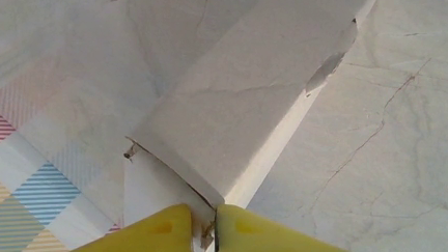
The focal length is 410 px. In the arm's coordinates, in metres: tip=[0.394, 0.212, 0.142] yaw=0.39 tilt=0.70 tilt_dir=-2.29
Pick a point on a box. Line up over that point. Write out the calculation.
Box: pixel (266, 82)
Spot straight below the gripper: (266, 147)
Gap right in the picture: about -0.008 m
Gap up in the picture: about 0.012 m
Picture right, in the arm's axes = (cos(yaw), sin(yaw)) = (cos(0.39), sin(0.39)) = (0.925, 0.380)
Picture up, in the arm's axes = (-sin(yaw), cos(yaw)) = (-0.380, 0.925)
Move = gap right * picture right + gap up * picture up = -0.008 * (0.925, 0.380) + 0.012 * (-0.380, 0.925) = (-0.012, 0.008) m
Goal = tip + move = (0.394, 0.212) + (-0.012, 0.008) = (0.382, 0.220) m
Length of the move = sqrt((-0.012)^2 + 0.008^2) = 0.014 m
Lined up to begin with (within 0.02 m)? 0.014 < 0.02, so yes
